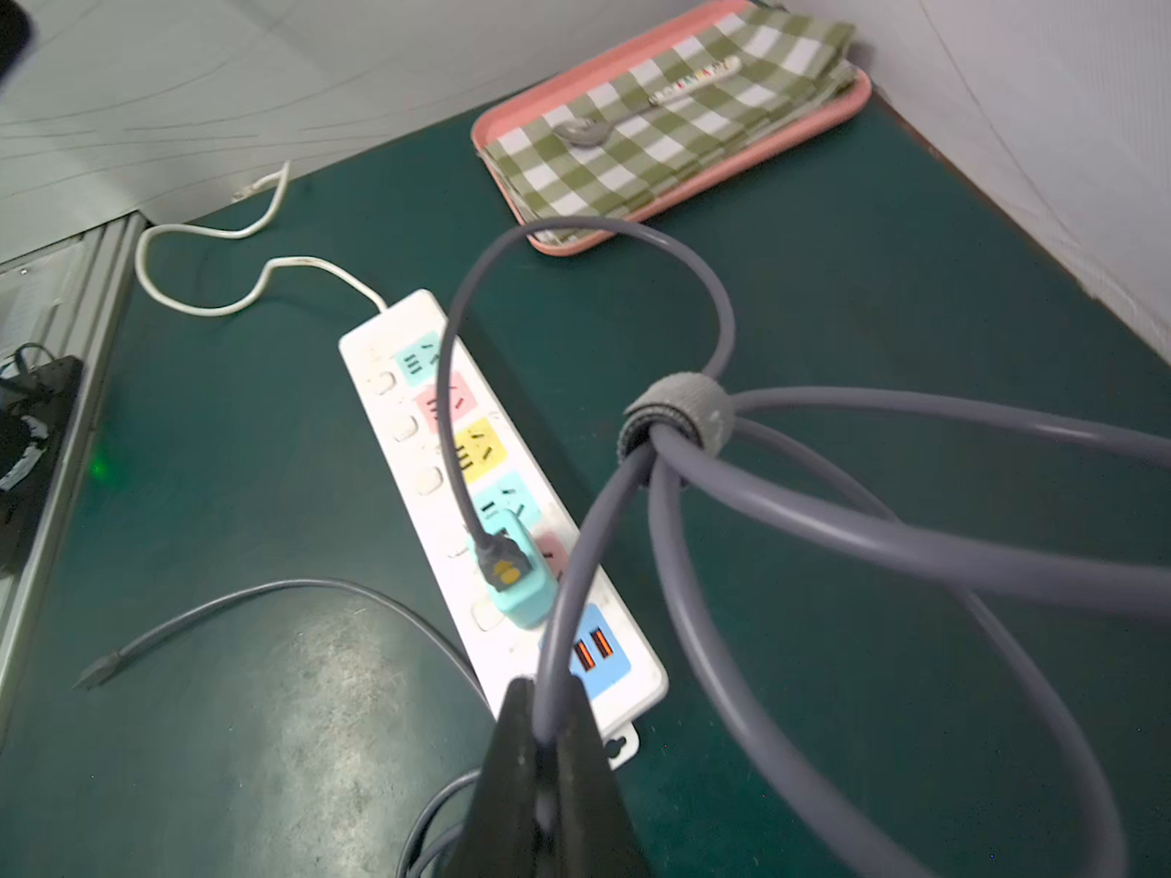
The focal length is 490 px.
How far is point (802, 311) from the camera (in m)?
0.344
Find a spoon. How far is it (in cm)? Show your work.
Pixel: (586, 132)
Endpoints: (563, 140), (735, 73)
Apparent span = √((735 − 563)² + (140 − 73)²) = 185 px
Physical span ≈ 17.4 cm
Depth = focal length × physical span ÷ apparent span = 490 × 17.4 ÷ 185 = 46.1 cm
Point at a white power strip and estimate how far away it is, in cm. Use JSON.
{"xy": [391, 349], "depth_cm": 36.0}
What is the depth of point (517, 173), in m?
0.461
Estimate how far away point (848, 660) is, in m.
0.242
